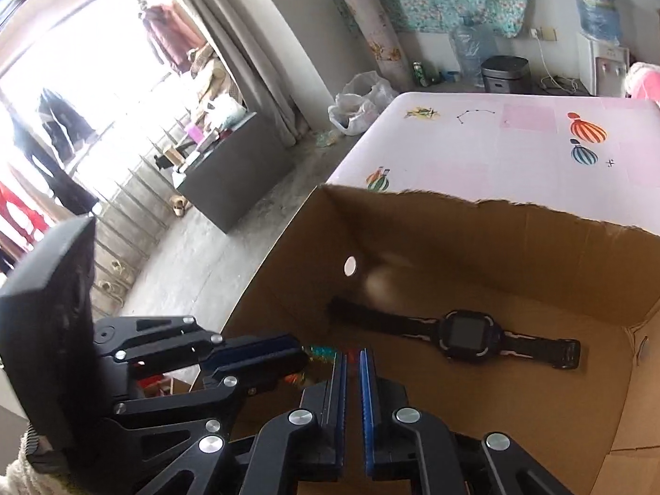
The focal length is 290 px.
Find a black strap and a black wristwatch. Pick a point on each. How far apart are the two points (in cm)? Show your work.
Black strap: at (344, 311), depth ≈ 30.2 cm
Black wristwatch: at (465, 335), depth ≈ 23.5 cm
Difference across the image ≈ 10.6 cm
Depth difference = 30.2 − 23.5 = 6.7 cm
Distance = √(difference across the image² + depth difference²) = √(10.6² + 6.7²) = 12.5 cm
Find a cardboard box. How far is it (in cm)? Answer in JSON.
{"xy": [507, 243], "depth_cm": 20.0}
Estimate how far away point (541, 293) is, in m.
0.22
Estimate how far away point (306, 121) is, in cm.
164.3
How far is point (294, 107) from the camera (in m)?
1.55
